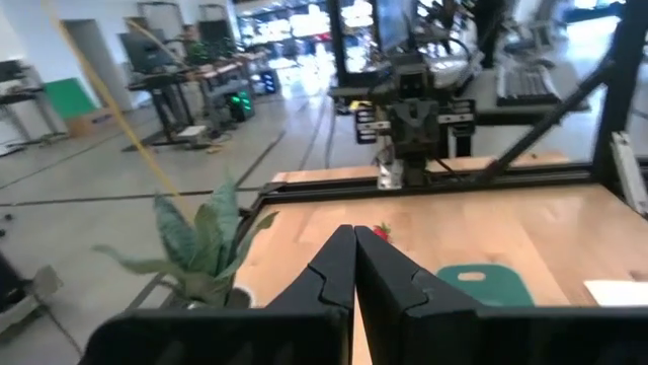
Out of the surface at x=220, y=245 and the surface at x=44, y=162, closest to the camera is the surface at x=220, y=245.
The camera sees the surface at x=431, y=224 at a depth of 0.63 metres.
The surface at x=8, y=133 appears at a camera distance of 4.54 metres.
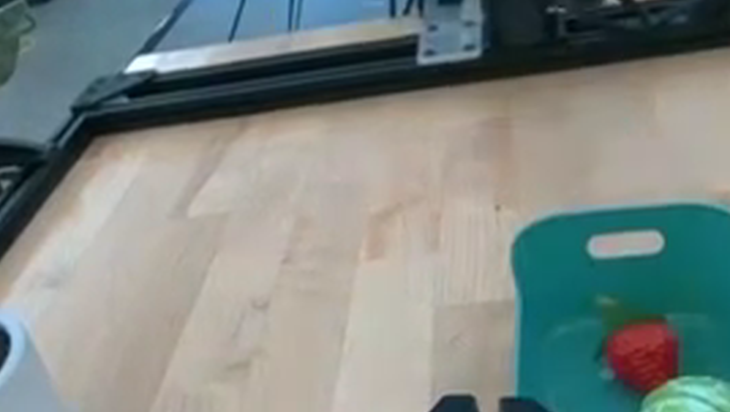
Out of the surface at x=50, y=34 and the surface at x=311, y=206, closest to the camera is the surface at x=311, y=206.
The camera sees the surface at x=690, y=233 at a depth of 0.38 metres.
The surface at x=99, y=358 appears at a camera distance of 0.48 metres.
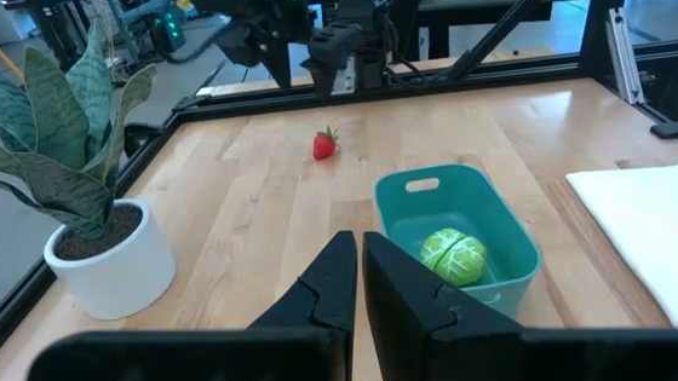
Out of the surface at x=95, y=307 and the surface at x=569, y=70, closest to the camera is the surface at x=95, y=307.
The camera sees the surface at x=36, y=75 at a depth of 0.25 metres.
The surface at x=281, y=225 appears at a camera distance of 0.44 metres.
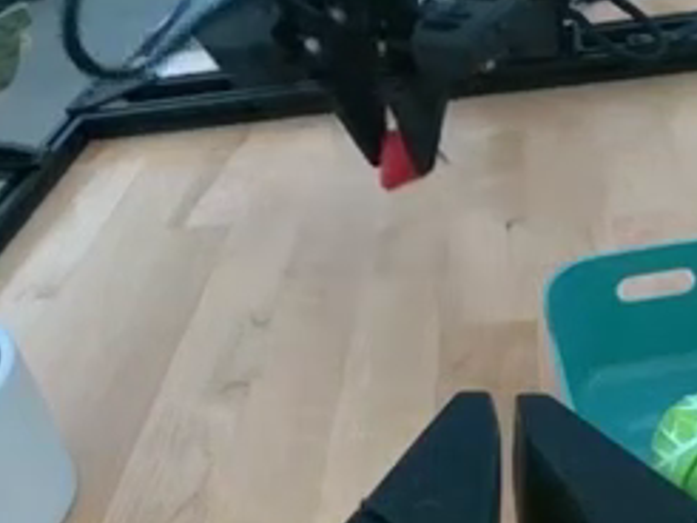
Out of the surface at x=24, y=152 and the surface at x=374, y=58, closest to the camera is the surface at x=374, y=58.
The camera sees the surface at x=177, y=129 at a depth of 0.74 metres.
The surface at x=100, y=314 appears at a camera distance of 0.54 metres.
